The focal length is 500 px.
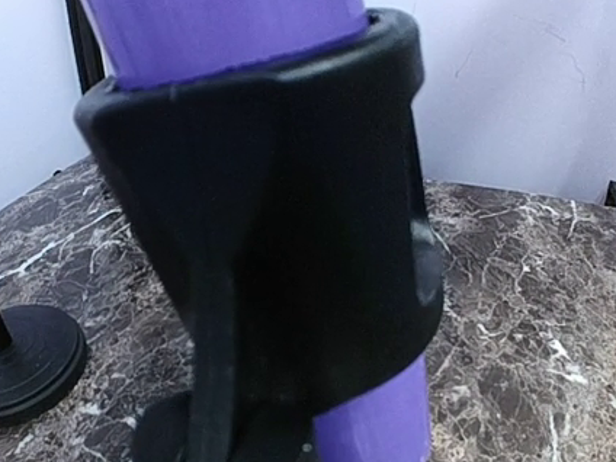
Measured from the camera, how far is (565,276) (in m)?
0.372

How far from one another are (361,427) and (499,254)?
0.357 metres

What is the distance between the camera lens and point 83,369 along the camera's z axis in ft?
0.958

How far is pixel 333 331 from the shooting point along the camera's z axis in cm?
6.0

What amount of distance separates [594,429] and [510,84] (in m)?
0.415

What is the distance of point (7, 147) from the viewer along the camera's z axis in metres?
0.566

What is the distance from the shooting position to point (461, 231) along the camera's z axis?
0.441 m

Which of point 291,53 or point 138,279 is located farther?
point 138,279

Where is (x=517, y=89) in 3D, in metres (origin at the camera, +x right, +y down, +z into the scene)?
(0.246, -0.167, 0.535)

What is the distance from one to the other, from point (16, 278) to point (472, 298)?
1.257ft

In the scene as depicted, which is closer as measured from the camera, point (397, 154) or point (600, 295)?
point (397, 154)

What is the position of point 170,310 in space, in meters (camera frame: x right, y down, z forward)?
(-0.099, 0.057, 0.349)

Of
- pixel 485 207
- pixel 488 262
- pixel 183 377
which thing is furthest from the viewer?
pixel 485 207

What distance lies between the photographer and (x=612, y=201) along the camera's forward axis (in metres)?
0.527

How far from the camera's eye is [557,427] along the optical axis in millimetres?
243

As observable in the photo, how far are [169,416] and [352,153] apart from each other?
0.042m

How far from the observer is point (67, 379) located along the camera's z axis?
273 mm

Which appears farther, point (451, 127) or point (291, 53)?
point (451, 127)

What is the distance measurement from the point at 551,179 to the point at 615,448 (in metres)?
0.409

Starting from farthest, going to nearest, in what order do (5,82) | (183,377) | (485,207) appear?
1. (5,82)
2. (485,207)
3. (183,377)

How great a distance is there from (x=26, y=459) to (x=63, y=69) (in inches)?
23.40

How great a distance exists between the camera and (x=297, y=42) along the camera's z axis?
4.8cm

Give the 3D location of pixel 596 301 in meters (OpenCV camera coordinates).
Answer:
(0.225, 0.050, 0.342)
